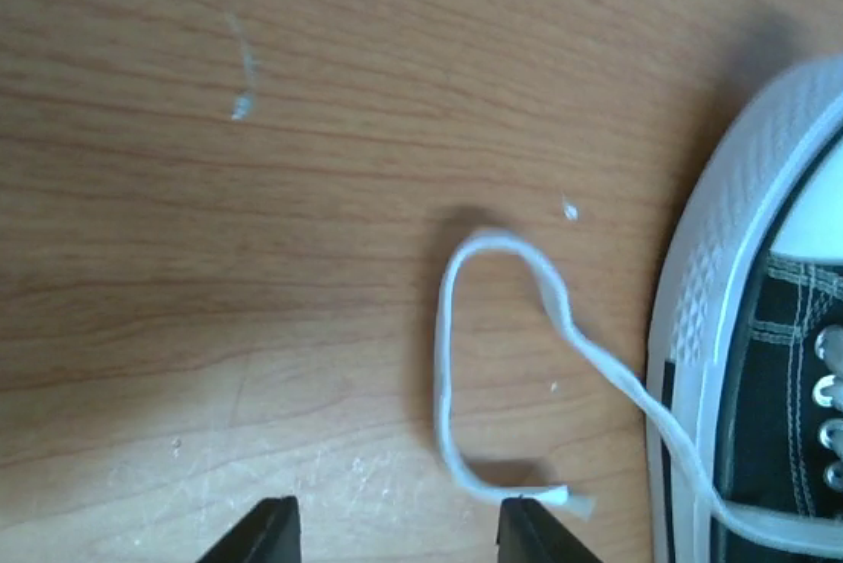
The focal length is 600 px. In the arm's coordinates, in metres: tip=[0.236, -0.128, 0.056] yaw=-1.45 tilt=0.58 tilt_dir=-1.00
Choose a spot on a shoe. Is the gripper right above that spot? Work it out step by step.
Shoe: at (770, 365)
Spot straight below the gripper: (296, 437)
Gap right in the picture ≈ 0.132 m
Gap up in the picture ≈ 0.006 m
Picture right, in the arm's axes = (cos(yaw), sin(yaw)) = (cos(-1.45), sin(-1.45)) = (0.121, -0.993)
Picture up, in the arm's axes = (-sin(yaw), cos(yaw)) = (0.993, 0.121)
Move = gap right · picture right + gap up · picture up = 0.132 · (0.121, -0.993) + 0.006 · (0.993, 0.121) = (0.022, -0.130) m
Goal = tip + move = (0.236, -0.128) + (0.022, -0.130) = (0.258, -0.258) m
Distance to move = √(0.022² + (-0.130)²) = 0.132 m
Lined up (within 0.02 m)? 0.132 ≥ 0.02, so no
